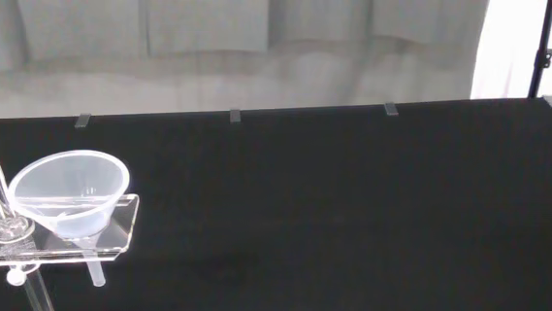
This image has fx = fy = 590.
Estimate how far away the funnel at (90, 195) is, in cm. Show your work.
Real size: about 7.6 cm
Edge pixels: (55, 234), (122, 162)
Size in pixels = sqrt((122 - 55)^2 + (234 - 162)^2) = 98 px
Depth = focal length * real size / size in pixels = 590 * 7.6 / 98 = 45.8 cm
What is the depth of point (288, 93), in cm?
138.6
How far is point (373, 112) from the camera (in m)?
1.026
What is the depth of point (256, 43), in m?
1.268
